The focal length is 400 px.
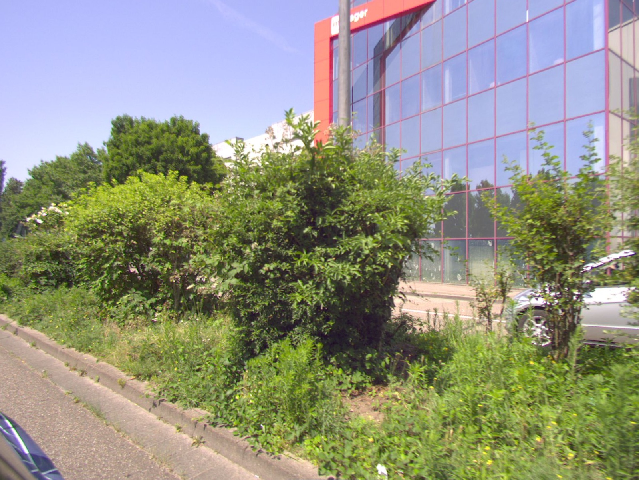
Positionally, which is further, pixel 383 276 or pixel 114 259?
pixel 114 259

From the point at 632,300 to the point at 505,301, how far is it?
1.36m

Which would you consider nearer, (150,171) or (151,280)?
(151,280)

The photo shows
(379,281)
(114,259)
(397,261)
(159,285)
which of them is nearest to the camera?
(397,261)

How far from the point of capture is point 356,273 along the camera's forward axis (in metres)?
3.10

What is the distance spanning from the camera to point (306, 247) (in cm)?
351

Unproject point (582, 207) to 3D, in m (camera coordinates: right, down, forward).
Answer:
(2.13, -0.26, 3.16)

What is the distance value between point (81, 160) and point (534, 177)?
181 ft

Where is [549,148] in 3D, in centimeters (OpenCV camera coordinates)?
(191, -74, 324)

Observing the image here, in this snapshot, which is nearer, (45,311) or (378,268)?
(378,268)

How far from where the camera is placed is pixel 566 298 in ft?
10.6

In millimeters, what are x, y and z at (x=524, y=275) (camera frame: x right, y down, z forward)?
(1865, 307, 3553)

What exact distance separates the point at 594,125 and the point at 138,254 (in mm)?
6161

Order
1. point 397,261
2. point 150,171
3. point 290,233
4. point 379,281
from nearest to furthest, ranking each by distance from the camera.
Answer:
1. point 397,261
2. point 379,281
3. point 290,233
4. point 150,171

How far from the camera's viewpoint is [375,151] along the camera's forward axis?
347 cm

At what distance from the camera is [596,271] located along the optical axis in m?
2.86

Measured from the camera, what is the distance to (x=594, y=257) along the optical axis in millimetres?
2900

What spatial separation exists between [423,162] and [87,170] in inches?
2087

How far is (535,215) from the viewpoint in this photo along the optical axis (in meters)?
3.35

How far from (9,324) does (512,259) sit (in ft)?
28.0

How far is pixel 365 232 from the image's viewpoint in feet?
10.7

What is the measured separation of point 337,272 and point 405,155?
1.04m

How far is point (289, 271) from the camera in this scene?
11.4 ft
